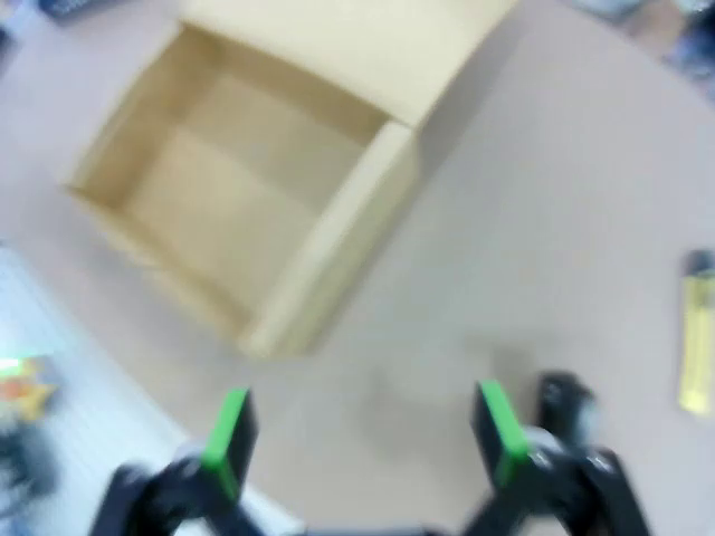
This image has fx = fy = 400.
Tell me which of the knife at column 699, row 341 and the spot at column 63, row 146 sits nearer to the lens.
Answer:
The knife at column 699, row 341.
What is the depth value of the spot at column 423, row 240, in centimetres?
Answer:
About 32.0 cm.
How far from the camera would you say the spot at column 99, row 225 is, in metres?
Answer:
About 0.277 m.
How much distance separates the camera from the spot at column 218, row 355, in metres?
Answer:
About 0.338 m.
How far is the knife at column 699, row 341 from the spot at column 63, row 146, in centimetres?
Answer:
About 72.6 cm.
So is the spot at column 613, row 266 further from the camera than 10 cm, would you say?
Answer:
Yes.
